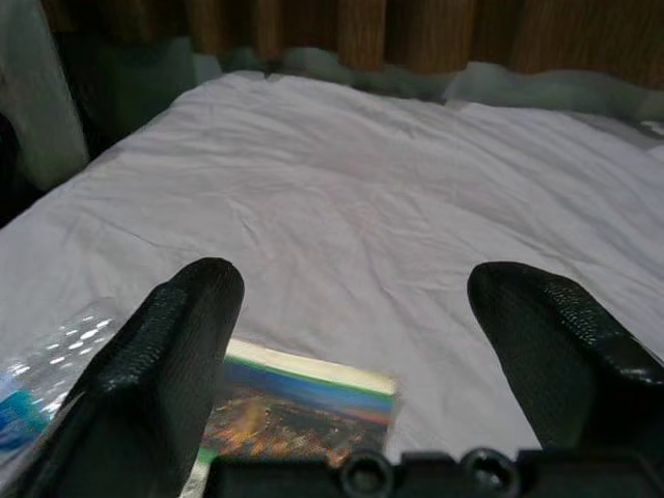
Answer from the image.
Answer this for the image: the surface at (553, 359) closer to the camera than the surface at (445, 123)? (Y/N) Y
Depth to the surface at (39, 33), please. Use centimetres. about 53 cm
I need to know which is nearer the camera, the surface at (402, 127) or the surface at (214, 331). the surface at (214, 331)
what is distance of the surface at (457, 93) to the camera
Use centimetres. about 87 cm
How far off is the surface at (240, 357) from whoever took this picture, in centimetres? about 38 cm
